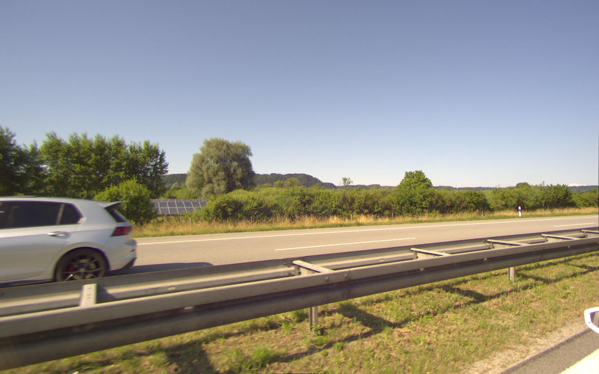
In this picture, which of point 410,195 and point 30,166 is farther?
point 30,166

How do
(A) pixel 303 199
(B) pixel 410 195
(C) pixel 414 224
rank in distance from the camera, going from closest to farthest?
(C) pixel 414 224 → (A) pixel 303 199 → (B) pixel 410 195

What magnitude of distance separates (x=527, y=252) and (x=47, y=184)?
7393 cm

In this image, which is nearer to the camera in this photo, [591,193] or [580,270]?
[580,270]

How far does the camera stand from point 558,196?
179ft

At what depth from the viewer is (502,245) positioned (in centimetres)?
527

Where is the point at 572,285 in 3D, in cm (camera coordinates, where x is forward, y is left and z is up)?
(497, -438, -150)

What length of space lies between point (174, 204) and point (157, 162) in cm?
3334

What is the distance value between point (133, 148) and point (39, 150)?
1554 cm

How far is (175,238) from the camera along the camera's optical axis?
5.46 metres

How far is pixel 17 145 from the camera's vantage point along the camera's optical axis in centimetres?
6082

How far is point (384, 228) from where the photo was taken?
15.0 metres

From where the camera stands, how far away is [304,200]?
30.5m

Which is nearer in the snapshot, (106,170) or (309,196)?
(309,196)

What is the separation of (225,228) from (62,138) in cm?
7048

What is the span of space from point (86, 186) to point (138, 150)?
11608 millimetres

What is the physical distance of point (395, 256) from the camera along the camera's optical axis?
4331 millimetres

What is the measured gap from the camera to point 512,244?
509cm

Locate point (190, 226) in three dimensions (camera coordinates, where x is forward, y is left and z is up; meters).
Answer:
(5.61, 2.03, -0.66)

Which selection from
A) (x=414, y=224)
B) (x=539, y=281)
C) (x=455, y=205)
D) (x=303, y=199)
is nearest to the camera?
(x=539, y=281)

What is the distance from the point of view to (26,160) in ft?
196

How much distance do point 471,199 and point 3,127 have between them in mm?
82526

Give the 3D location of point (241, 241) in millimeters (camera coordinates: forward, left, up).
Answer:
(6152, 1204, -1000)
